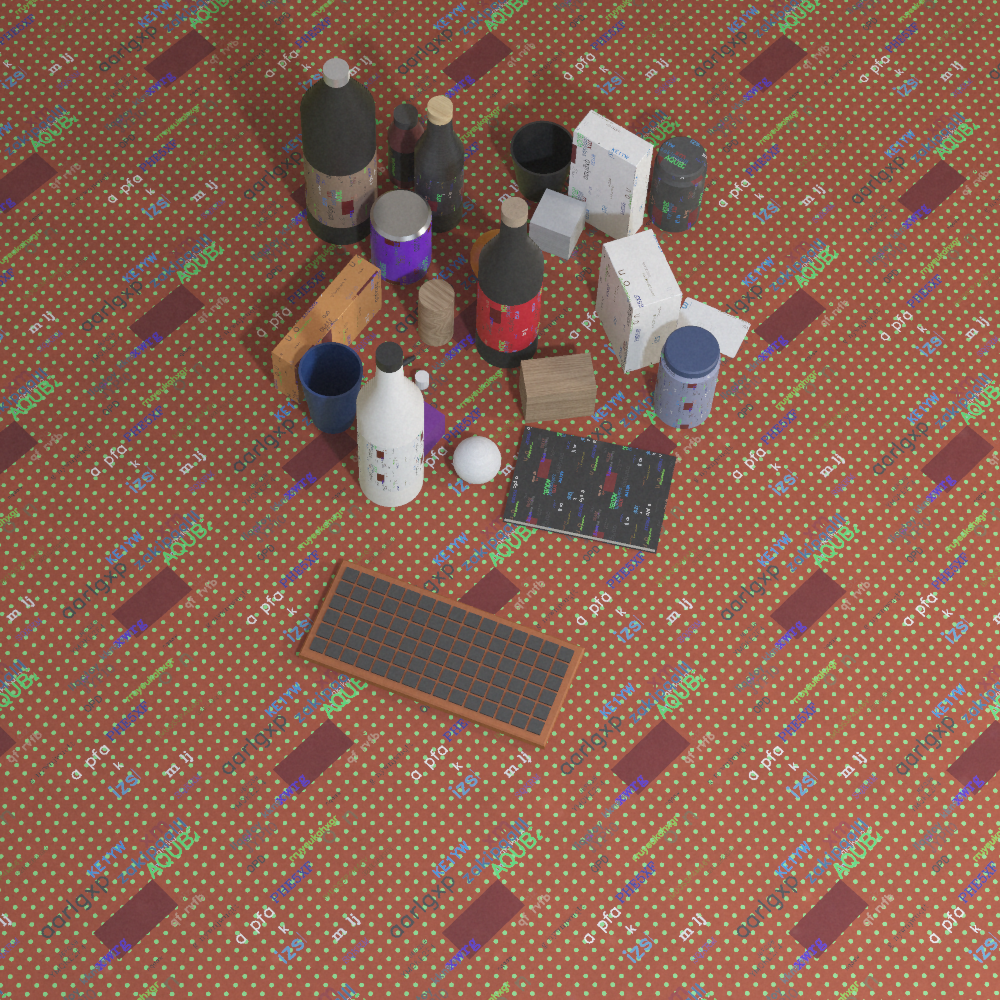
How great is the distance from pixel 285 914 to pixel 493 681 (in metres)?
0.355

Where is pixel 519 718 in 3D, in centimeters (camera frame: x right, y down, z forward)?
(2.2, 24.7, 310.5)

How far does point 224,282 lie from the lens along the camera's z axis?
3367mm

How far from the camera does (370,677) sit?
3.126 metres

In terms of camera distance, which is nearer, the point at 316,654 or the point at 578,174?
the point at 316,654

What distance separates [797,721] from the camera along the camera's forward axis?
3.131 meters

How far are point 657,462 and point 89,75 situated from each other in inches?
35.30

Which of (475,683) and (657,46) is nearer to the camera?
(475,683)

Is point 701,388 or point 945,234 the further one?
point 945,234

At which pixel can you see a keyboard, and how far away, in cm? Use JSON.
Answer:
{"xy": [442, 653], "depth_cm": 313.8}

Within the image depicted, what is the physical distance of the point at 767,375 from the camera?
3330mm

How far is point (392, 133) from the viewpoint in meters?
3.348

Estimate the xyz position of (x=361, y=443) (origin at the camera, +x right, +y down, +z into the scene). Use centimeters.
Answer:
(-15.8, -6.4, 313.2)

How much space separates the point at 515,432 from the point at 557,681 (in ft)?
1.089

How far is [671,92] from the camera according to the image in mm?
3510

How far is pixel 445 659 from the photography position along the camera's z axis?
3135mm

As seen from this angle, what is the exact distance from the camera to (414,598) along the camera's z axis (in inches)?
124.70

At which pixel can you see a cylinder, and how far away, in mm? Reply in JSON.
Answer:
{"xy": [436, 312], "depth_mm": 3261}

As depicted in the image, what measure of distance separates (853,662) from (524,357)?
541 mm
